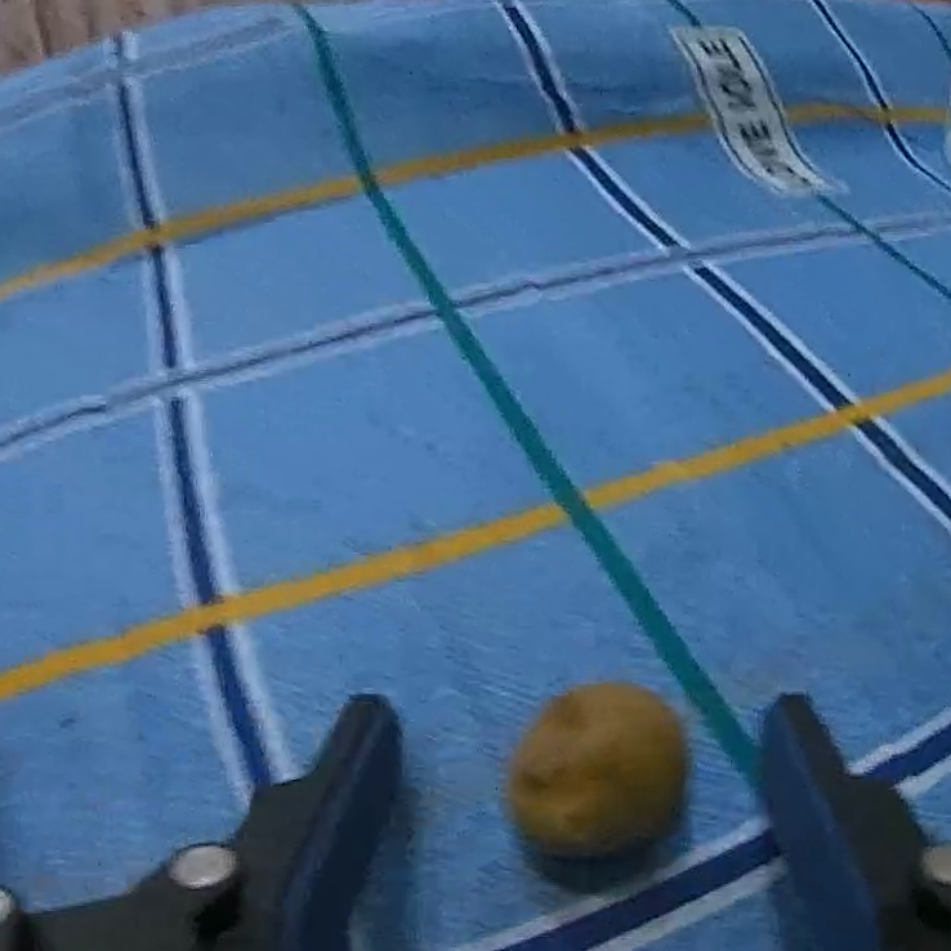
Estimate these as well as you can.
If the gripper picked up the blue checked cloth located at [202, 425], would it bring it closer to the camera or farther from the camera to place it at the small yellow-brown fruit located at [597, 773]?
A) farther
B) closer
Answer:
B) closer
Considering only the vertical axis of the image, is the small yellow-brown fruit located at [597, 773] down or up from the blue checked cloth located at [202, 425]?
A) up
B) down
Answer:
B) down
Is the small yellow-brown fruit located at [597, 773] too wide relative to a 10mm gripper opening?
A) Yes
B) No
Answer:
A) Yes
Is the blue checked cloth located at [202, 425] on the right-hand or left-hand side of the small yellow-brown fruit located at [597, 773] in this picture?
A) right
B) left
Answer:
B) left
